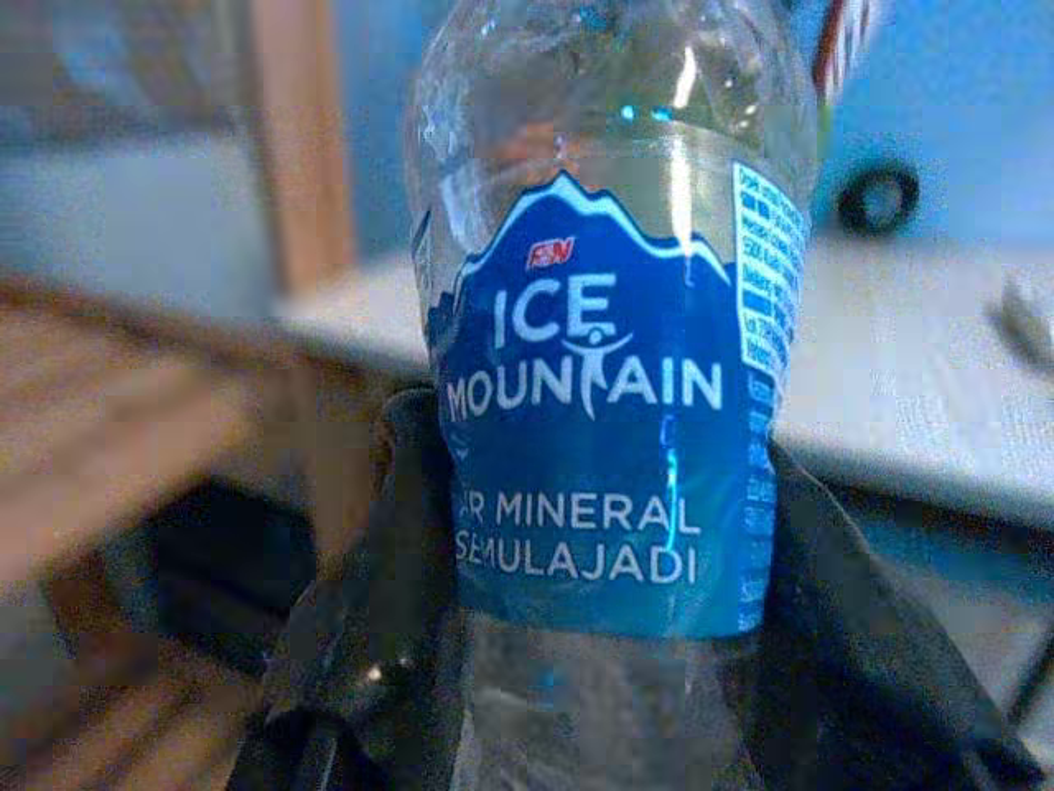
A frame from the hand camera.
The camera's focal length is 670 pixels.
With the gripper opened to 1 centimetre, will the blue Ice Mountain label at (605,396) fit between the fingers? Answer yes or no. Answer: no
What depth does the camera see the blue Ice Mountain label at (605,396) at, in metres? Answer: The blue Ice Mountain label at (605,396) sits about 0.06 metres away.
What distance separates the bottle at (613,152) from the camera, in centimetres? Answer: That's 6 centimetres.
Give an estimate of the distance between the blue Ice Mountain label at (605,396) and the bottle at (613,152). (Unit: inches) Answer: The distance is about 1 inch.
